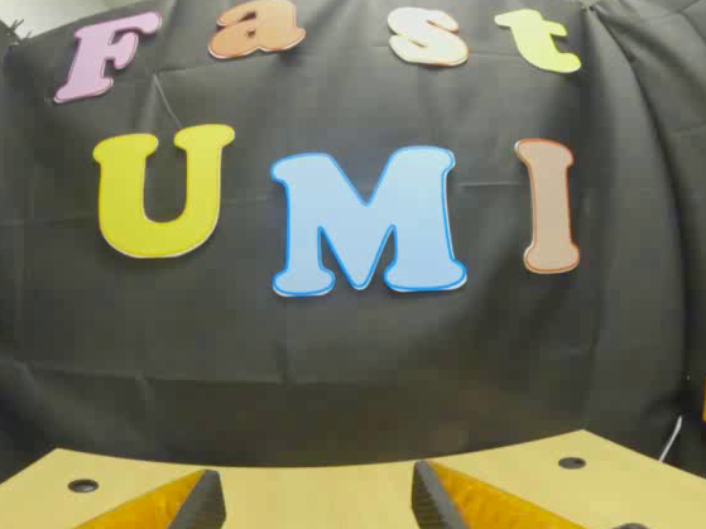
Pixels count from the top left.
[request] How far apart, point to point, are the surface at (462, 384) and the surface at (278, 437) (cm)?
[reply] Around 37.8 cm, point to point.
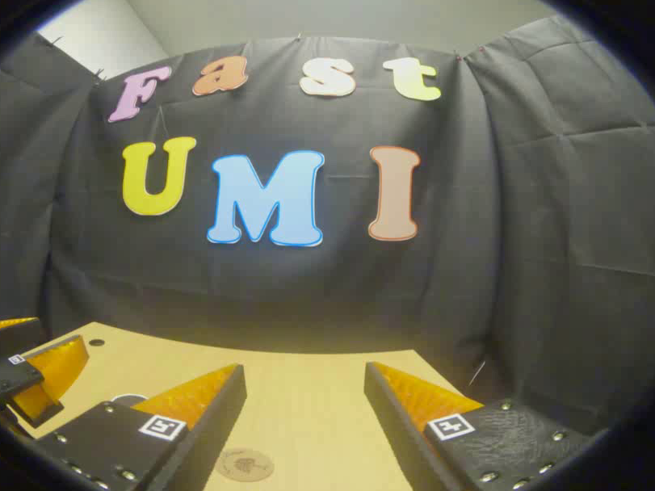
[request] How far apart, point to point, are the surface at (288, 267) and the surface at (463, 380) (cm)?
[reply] Around 72.5 cm, point to point.
